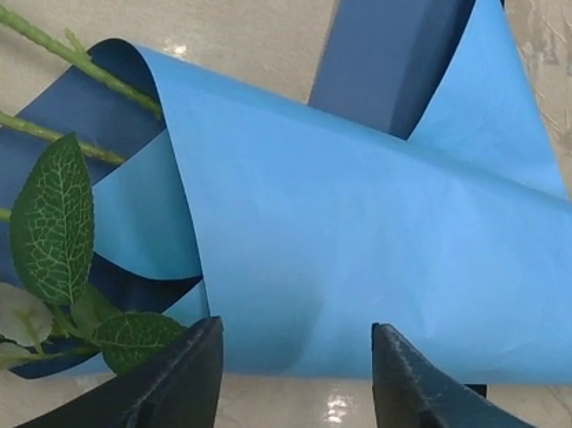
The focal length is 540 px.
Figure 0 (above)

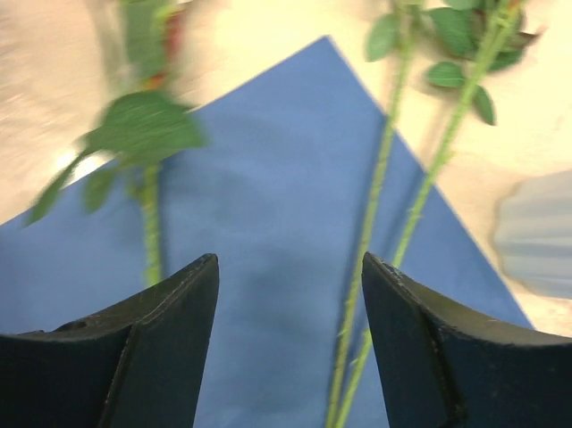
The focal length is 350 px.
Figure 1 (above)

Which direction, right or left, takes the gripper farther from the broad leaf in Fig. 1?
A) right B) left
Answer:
B
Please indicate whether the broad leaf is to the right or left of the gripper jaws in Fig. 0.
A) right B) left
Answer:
B
